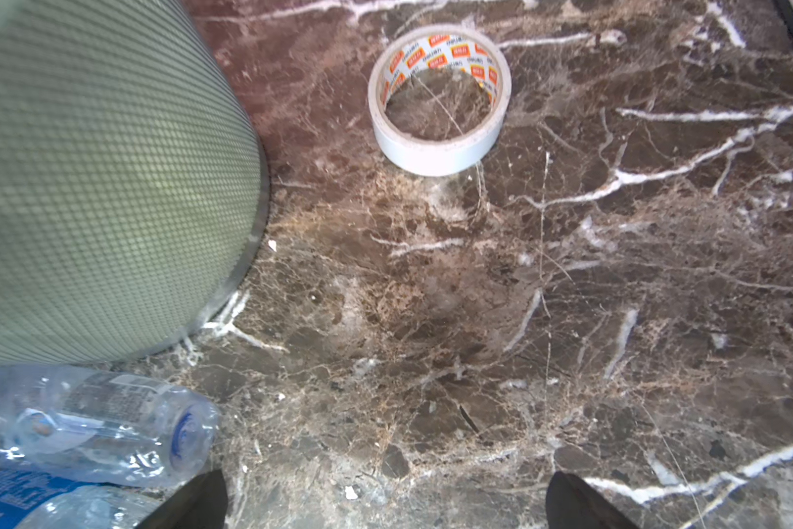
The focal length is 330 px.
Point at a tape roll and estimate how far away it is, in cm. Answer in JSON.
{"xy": [444, 45], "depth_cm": 23.0}
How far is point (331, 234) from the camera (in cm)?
22.9
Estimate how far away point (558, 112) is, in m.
0.23
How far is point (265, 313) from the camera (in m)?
0.22
